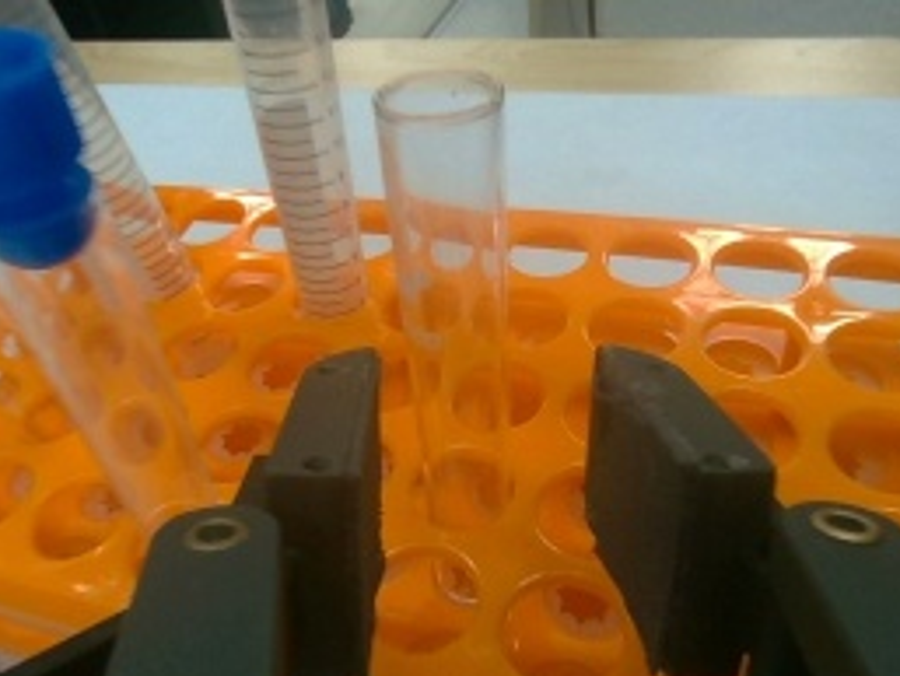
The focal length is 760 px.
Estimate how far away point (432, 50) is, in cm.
41.1
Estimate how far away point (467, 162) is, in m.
0.088
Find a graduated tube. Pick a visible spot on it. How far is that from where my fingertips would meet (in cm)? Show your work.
Where the fingertips would meet: pixel (489, 478), depth ≈ 11.2 cm
Graduated tube: pixel (292, 159), depth ≈ 14.1 cm
Ahead = object depth − fingertip depth = 14.1 − 11.2 = 2.9 cm
Right of the fingertips ≈ -3.4 cm
Down from the fingertips ≈ -5.7 cm
Distance = √(ahead² + right² + down²) = √(2.9² + (-3.4)² + (-5.7)²) = 7.2 cm
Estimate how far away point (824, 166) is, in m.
0.259
